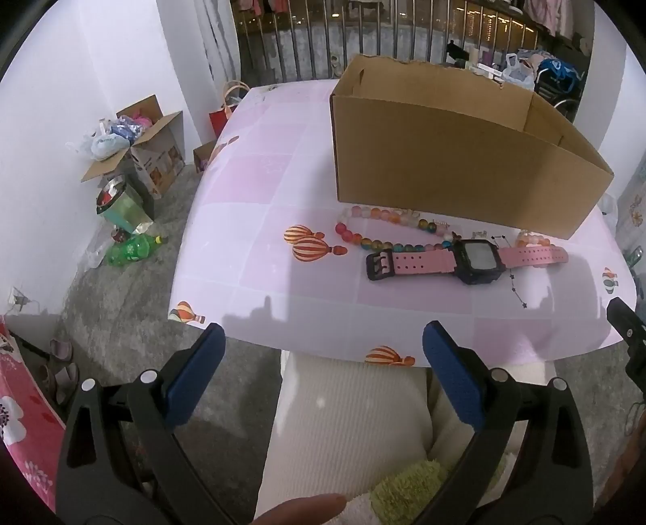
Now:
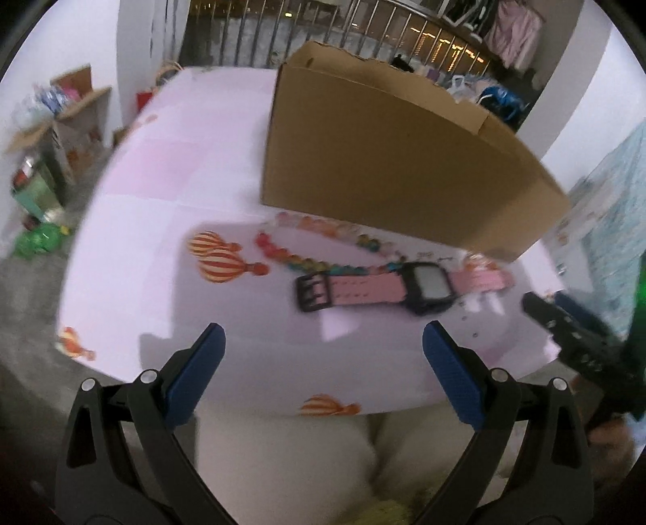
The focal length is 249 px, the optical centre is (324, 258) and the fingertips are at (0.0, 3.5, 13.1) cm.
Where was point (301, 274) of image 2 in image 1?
[371, 252]
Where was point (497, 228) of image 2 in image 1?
[546, 208]
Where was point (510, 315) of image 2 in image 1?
[562, 289]
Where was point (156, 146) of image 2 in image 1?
[243, 162]
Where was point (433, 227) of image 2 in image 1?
[484, 209]
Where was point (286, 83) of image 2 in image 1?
[338, 109]
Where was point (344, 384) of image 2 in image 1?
[403, 339]
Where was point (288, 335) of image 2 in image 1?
[359, 298]
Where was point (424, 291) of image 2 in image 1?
[472, 263]
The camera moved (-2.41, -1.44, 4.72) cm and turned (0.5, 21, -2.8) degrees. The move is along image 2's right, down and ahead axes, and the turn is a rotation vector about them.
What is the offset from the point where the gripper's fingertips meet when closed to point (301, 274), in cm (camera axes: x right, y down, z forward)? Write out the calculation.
Match in image 1: (371, 252)
Lens distortion: small
Corrected for the turn = (371, 252) rotated by (-0.5, -21, 2.8) degrees = (279, 254)
Parallax in x = 279 - 301 = -22 px
Pixels from centre = 279 - 324 = -45 px
Depth = (focal length * move right - pixels from centre * move ahead) / parallax = (249 * (-2.41) - (-45) * 4.72) / (-22) = (-600.09 - (-212.4)) / (-22) = -387.69 / (-22) = 17.6 cm
Right of the camera = (x - centre x) * depth / focal length = (301 - 324) * 17.6 / 249 = -1.6 cm
Down from the camera = (y - centre y) * depth / focal length = (274 - 258) * 17.6 / 249 = 1.1 cm
From the fingertips = (right, down, depth) - fingertips = (-1.6, 1.1, 17.6) - (0.0, 3.5, 13.1) = (-1.6, -2.4, 4.5) cm
Between the fingers? no
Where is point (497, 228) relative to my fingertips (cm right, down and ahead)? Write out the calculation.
Match in image 1: (546, 208)
Lens distortion: too large to triangulate
Depth by eye ~ 22.8 cm
Right of the camera ~ 19.3 cm
Down from the camera ~ -3.3 cm
From the fingertips = (right, down, depth) - fingertips = (19.3, -3.3, 22.8) - (0.0, 3.5, 13.1) = (19.3, -6.8, 9.7) cm
Between the fingers? no
